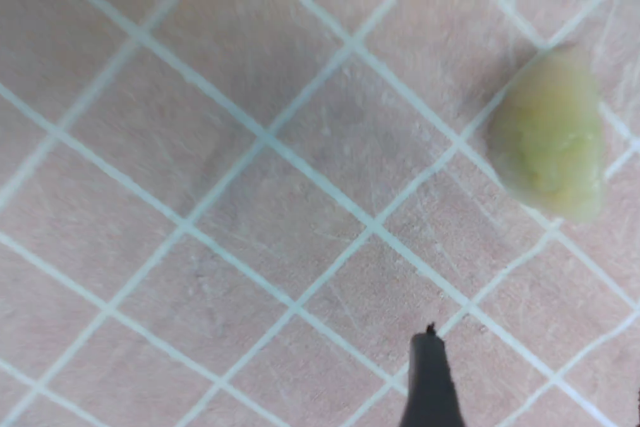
For this image, determine the depth of the dumpling. (in cm) Format: JSON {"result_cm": 17.1}
The dumpling — real length in cm? Format: JSON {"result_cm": 5.2}
